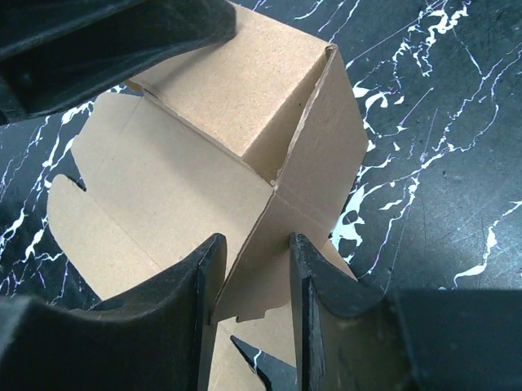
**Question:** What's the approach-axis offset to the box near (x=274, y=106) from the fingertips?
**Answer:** 18 millimetres along the approach axis.

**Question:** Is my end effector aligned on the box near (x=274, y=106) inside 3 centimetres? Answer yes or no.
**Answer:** no

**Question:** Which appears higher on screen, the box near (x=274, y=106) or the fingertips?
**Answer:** In the camera image, the box near (x=274, y=106) appears higher than the fingertips.

